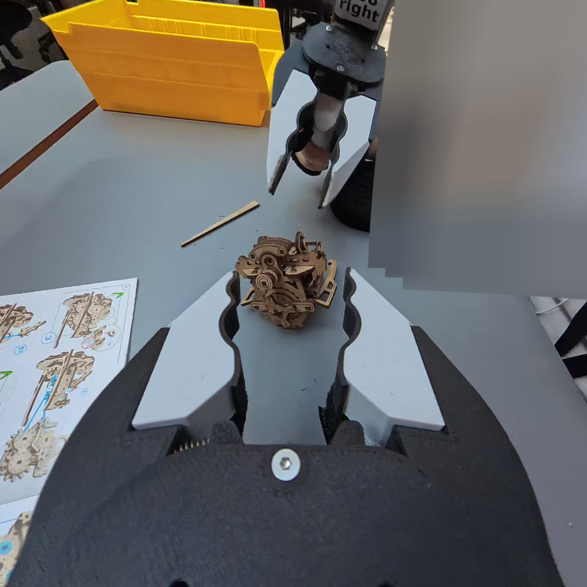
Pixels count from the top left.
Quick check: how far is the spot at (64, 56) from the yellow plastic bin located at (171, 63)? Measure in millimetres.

3736 millimetres

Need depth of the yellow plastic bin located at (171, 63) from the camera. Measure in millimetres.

Estimated at 341 millimetres.

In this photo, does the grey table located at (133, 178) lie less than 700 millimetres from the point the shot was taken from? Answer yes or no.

yes

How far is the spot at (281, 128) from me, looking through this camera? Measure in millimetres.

I'd say 182 millimetres.

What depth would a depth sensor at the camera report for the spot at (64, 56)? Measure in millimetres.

It's roughly 2521 millimetres from the lens.

